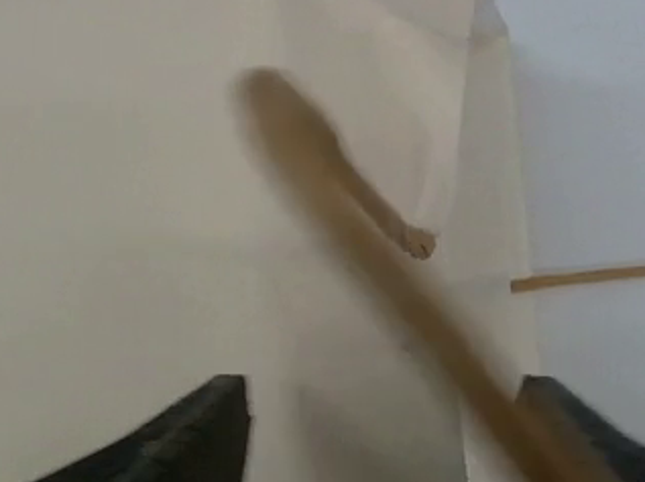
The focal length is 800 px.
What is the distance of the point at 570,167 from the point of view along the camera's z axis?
0.279m

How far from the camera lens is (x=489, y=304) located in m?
0.274

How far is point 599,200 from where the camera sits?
0.901 feet

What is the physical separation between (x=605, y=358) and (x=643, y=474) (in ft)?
0.606

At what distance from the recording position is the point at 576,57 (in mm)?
287

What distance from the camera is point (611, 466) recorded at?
0.305ft

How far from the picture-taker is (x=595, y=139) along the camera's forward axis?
10.99 inches

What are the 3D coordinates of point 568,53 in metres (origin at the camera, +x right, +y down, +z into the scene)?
(0.090, -0.068, 0.288)

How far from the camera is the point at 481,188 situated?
28.1 cm

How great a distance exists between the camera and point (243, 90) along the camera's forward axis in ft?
0.728

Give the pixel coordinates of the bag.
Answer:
(66, 171)

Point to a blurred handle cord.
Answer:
(450, 356)

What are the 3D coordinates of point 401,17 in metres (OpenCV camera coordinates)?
(0.022, -0.059, 0.216)
